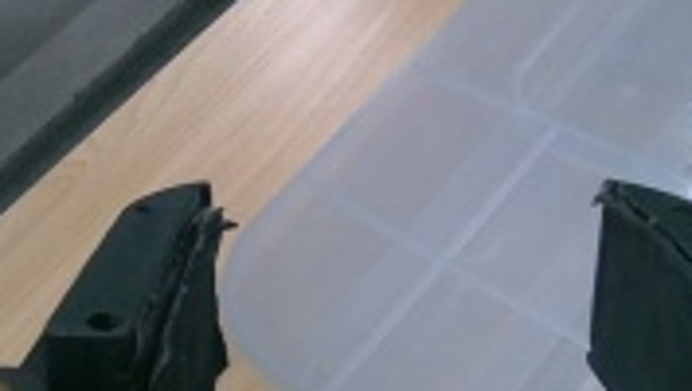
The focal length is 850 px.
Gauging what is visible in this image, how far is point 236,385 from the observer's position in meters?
0.392

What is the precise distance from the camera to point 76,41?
1.663 meters

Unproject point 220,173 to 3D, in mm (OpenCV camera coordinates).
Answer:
(-71, -12, 481)

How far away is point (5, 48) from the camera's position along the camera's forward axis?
1712 millimetres

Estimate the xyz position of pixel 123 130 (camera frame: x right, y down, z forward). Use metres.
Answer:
(-0.139, -0.040, 0.524)

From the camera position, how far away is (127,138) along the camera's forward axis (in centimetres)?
52.0

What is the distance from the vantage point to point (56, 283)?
45.9cm

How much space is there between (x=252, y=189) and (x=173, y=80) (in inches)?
4.69

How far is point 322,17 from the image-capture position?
1.790ft

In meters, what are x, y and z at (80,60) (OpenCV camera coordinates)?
(-0.514, -0.260, 1.624)

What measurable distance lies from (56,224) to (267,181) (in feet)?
0.422

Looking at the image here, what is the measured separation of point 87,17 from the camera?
170.6 centimetres

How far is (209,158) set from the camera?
491 mm

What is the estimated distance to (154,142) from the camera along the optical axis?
20.10 inches
